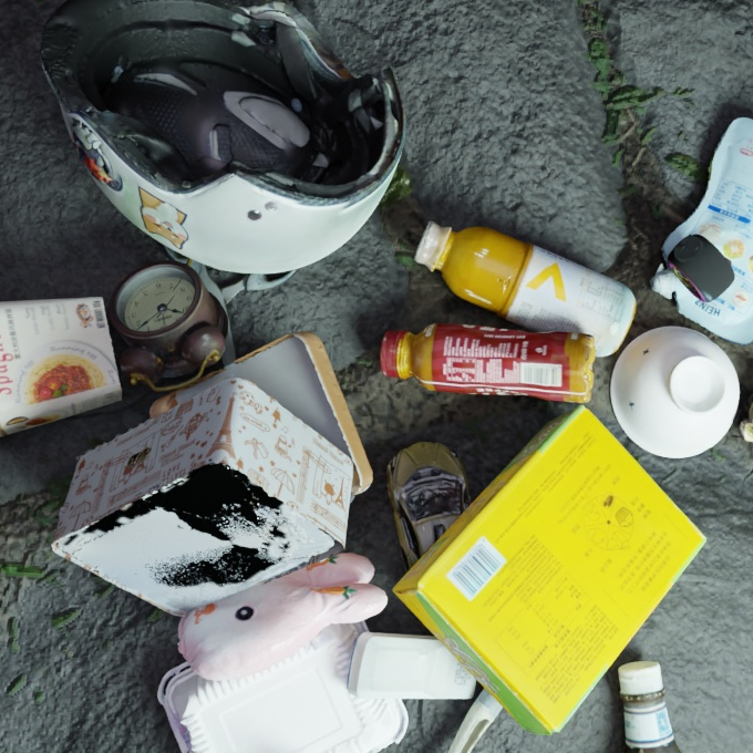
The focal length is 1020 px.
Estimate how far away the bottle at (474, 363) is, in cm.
84.2
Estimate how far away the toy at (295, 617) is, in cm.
78.8
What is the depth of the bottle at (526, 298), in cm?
86.5
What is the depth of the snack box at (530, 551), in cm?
81.2
